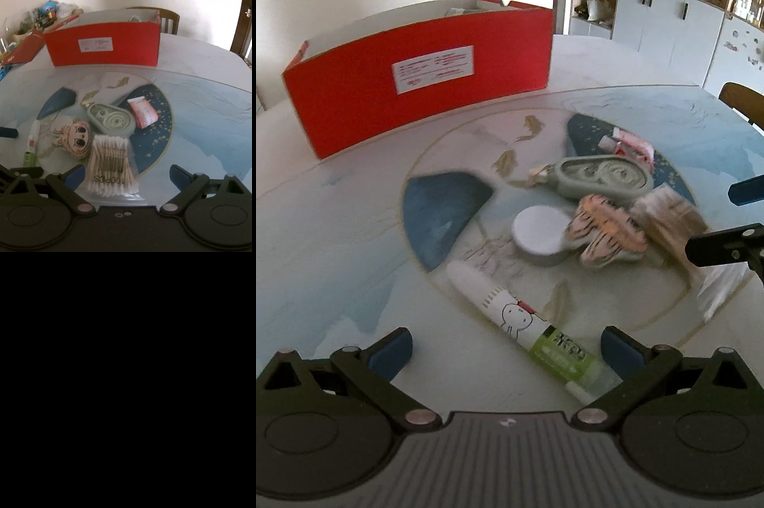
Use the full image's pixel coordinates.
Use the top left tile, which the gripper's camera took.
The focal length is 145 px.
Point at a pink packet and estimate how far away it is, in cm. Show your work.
Location: (144, 113)
Edges: (133, 114), (153, 107)
Apparent size = √((153 - 133)² + (114 - 107)²) = 21 px
Actual size ≈ 3.0 cm
Distance = focal length · actual size / apparent size = 145 · 3.0 / 21 = 20.7 cm
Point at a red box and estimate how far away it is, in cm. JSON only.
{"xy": [102, 45], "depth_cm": 27.1}
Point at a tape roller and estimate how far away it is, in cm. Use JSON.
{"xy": [111, 118], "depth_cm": 20.5}
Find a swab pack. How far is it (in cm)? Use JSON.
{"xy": [112, 163], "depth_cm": 15.9}
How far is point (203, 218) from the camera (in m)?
0.045
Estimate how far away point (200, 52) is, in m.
0.357
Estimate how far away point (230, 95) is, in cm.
24.9
